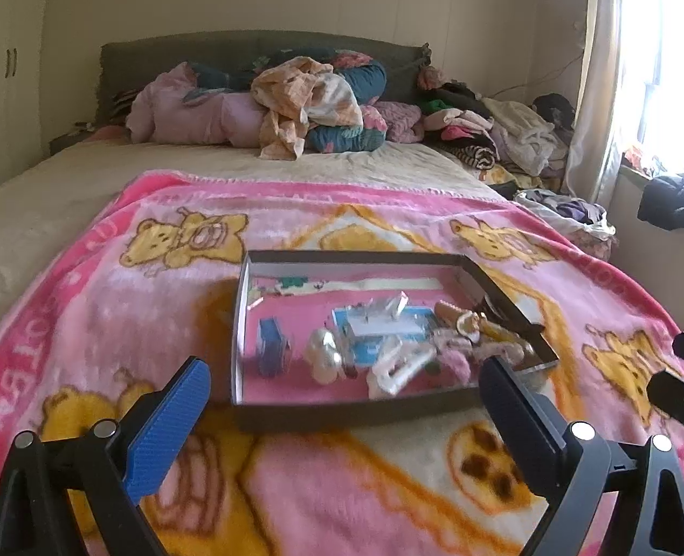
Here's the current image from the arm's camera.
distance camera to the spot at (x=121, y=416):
20 cm
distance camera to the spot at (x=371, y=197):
71 cm
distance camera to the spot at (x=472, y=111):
159 cm
